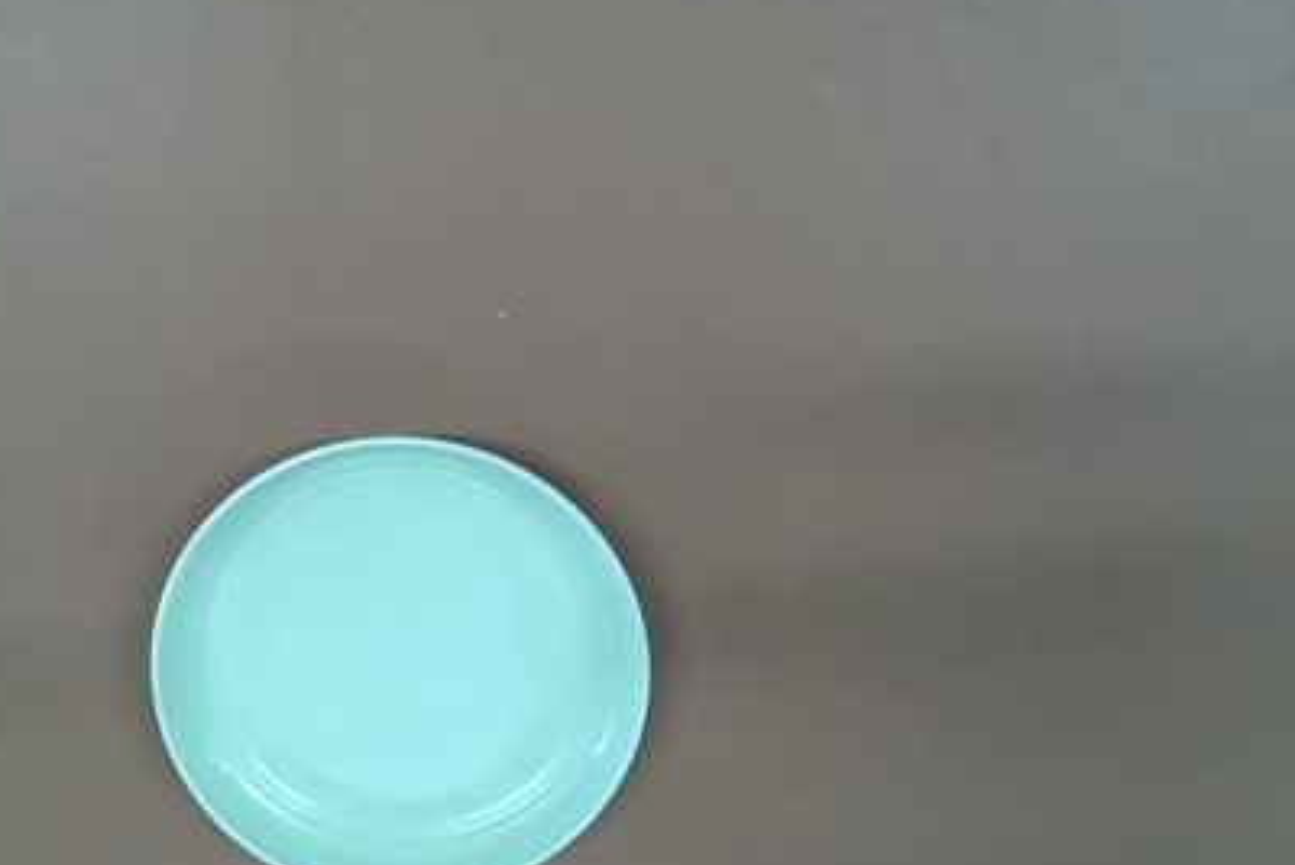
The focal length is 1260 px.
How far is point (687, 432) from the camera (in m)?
0.50
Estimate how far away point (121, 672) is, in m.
0.53
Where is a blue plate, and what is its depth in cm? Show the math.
Location: (403, 665)
Endpoints: (153, 668), (649, 668)
Span in the image = 649 − 153 = 496 px
Actual span ≈ 19.8 cm
Distance from the camera = focal length × actual span / span in the image = 1260 × 19.8 / 496 = 50.3 cm
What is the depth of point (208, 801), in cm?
51.6
